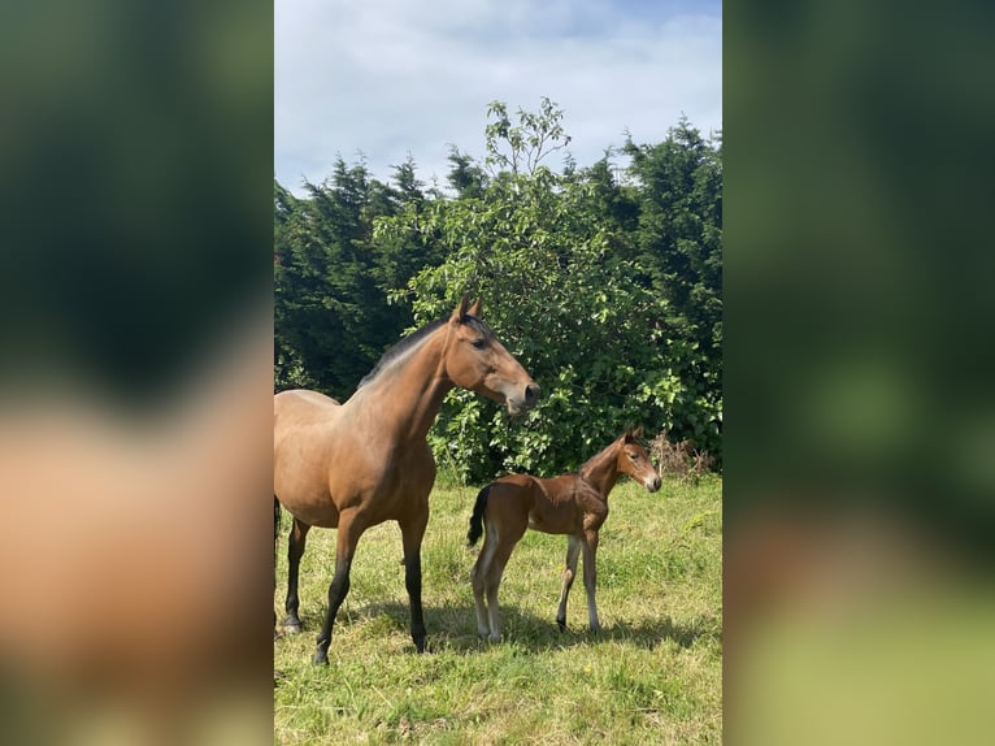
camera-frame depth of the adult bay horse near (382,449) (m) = 4.588
